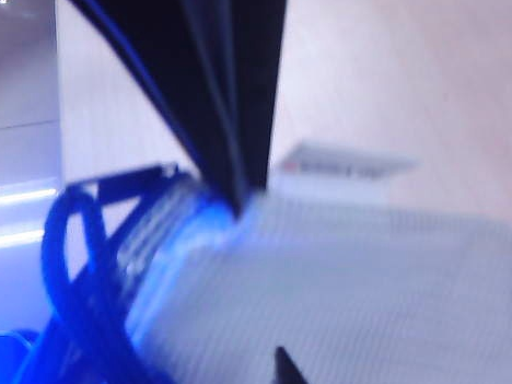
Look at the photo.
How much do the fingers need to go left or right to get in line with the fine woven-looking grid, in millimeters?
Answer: Right by 75 mm.
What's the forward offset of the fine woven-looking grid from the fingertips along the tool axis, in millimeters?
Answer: Approx. 70 mm.
